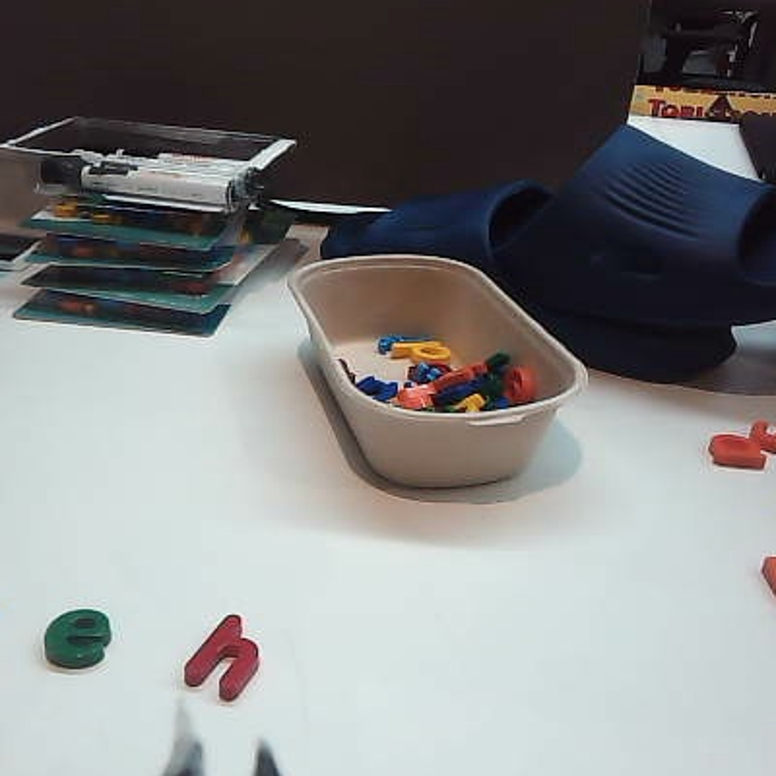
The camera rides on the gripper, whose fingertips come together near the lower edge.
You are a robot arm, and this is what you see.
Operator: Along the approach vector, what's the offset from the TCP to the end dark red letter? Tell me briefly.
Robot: Approximately 15.8cm.
